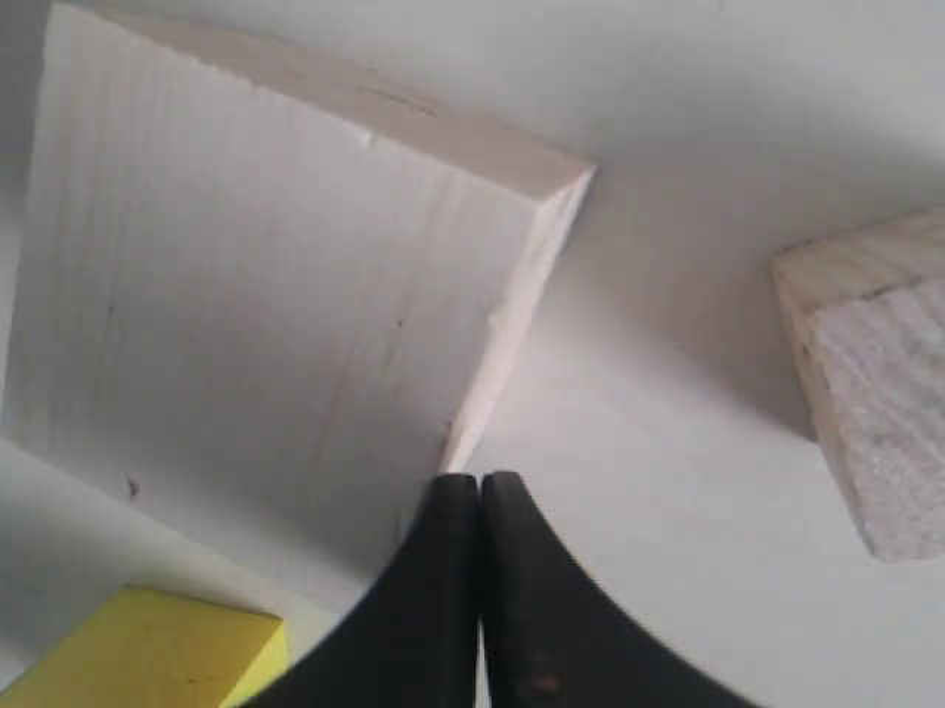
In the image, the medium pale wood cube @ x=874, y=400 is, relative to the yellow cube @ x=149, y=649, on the right.
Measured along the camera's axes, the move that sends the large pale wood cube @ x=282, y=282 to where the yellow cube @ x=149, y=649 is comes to 0.069 metres left, 0.106 metres down and 0.113 metres forward.
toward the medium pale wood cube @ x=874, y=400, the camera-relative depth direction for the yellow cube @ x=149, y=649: closer
